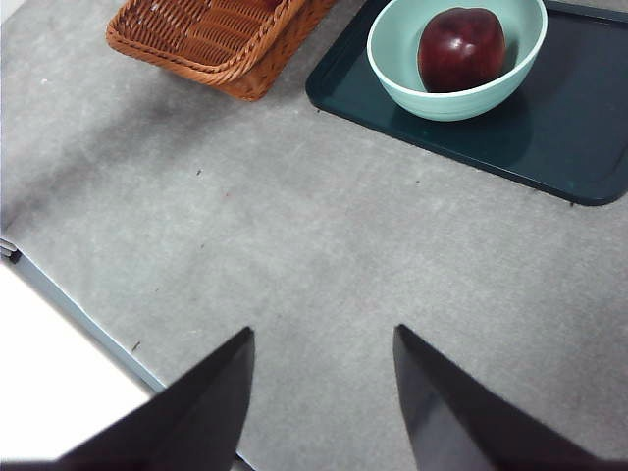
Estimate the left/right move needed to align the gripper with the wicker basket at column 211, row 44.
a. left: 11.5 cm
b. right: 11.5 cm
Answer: a
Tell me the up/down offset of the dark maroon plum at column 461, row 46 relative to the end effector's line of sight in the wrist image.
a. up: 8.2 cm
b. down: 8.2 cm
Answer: a
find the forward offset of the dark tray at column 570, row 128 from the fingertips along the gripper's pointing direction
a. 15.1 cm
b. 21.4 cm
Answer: b
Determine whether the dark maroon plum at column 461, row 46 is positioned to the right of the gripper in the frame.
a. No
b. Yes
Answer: b
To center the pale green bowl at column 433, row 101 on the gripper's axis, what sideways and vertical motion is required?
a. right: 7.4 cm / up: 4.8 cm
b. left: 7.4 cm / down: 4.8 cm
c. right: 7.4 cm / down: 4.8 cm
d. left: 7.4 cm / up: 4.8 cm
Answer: a
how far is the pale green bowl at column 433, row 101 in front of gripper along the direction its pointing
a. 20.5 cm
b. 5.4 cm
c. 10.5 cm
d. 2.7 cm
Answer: a
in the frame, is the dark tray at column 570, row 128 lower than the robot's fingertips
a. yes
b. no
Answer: b
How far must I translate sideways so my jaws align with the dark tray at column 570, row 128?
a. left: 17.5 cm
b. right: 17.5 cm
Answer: b
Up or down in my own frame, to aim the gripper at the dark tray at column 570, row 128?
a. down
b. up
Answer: b
